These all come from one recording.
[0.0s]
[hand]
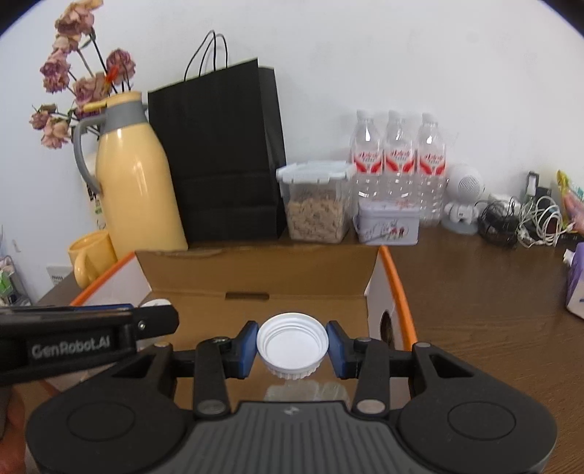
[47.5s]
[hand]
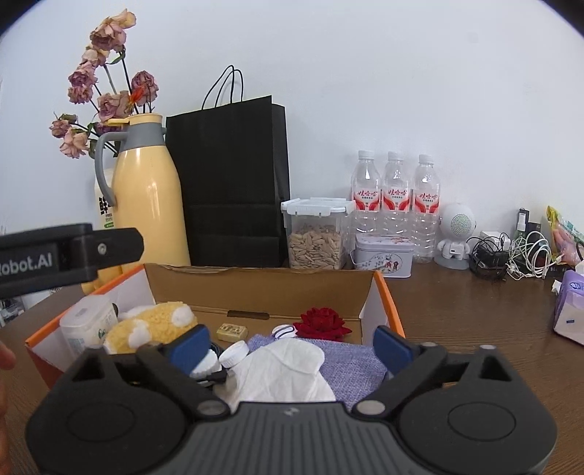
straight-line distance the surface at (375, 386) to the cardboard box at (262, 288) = 21.0 cm
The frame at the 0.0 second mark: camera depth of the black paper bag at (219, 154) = 44.5 cm
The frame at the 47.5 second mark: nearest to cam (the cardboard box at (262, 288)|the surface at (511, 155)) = the cardboard box at (262, 288)
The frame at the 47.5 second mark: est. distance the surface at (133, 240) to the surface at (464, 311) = 41.1 cm
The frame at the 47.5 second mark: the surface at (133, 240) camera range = 13.0 cm
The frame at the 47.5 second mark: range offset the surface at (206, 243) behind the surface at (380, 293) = 27.5 cm
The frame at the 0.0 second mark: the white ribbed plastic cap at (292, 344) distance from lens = 12.8 cm
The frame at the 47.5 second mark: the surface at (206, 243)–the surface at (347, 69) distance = 48.6 cm
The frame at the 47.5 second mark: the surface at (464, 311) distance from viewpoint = 34.2 cm
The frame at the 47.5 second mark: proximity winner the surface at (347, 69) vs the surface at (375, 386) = the surface at (375, 386)
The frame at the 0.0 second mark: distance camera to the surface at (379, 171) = 46.5 cm
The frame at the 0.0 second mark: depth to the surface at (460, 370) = 6.9 cm
